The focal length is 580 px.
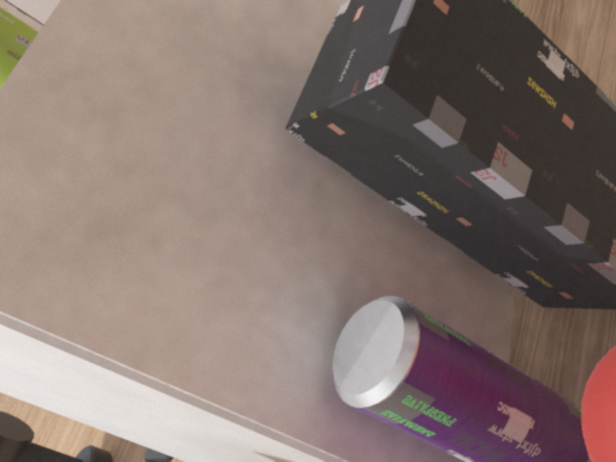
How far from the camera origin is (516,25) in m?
0.260

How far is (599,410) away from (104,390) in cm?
21.0

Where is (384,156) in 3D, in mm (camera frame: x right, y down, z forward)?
(35, -34, 264)

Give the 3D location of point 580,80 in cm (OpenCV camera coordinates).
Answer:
(12.9, -7.1, 28.2)

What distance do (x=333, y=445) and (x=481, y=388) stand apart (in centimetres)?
7.2

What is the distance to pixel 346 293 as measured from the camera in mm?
299

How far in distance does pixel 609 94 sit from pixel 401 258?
0.202 m

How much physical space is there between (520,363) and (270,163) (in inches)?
7.76

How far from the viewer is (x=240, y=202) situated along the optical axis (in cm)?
27.4

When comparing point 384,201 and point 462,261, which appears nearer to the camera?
point 384,201

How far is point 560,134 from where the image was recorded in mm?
270

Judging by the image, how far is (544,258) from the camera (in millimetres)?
301

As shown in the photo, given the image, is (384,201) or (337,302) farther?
(384,201)

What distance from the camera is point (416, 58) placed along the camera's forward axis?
0.226 metres

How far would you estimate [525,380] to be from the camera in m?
0.284

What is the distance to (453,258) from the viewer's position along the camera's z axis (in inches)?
14.13

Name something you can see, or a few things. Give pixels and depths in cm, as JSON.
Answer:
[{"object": "box", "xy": [497, 148], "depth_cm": 24.6}, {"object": "can", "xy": [450, 390], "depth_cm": 24.9}]
